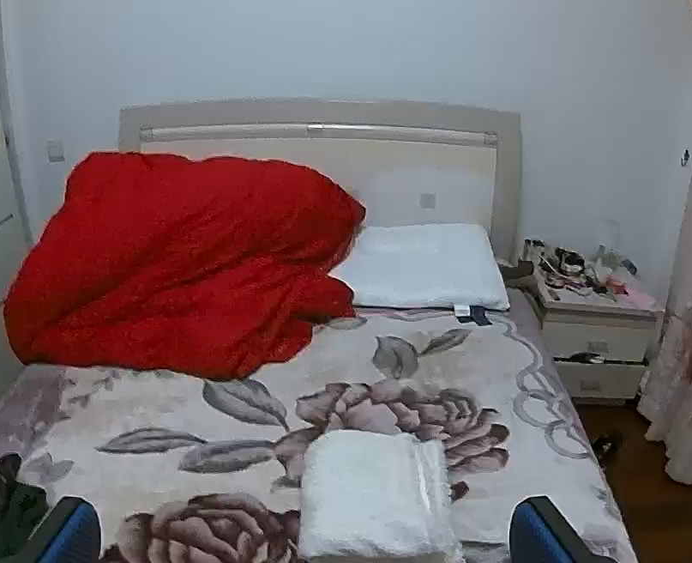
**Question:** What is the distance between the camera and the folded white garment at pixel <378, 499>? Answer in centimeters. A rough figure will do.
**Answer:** 82 centimeters

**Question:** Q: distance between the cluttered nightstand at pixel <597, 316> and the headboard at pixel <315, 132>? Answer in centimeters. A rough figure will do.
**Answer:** 116 centimeters

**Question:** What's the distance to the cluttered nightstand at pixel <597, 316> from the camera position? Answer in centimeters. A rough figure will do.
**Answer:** 170 centimeters

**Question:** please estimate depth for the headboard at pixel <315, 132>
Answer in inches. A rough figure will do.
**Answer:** 69 inches

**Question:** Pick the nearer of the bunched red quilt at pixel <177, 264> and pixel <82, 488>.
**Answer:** pixel <82, 488>

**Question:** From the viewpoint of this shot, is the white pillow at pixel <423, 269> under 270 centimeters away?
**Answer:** yes

